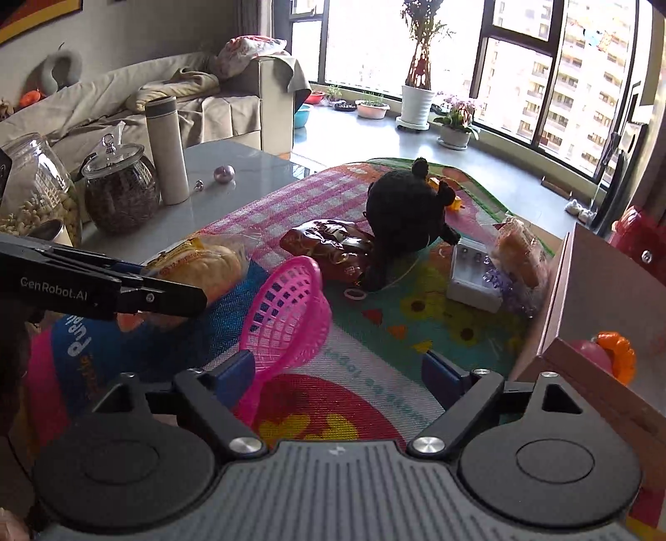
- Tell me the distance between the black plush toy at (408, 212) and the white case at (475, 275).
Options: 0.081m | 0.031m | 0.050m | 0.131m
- 0.081m
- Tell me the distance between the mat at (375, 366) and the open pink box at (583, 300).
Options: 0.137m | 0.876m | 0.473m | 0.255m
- 0.255m
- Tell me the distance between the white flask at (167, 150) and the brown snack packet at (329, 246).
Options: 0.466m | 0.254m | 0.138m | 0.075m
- 0.466m
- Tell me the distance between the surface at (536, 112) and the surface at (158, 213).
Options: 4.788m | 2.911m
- 2.911m
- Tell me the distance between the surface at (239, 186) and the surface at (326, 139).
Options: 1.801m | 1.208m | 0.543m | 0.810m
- 1.801m
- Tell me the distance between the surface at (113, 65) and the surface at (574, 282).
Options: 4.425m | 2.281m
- 2.281m
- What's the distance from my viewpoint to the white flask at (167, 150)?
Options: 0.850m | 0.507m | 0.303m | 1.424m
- 0.507m
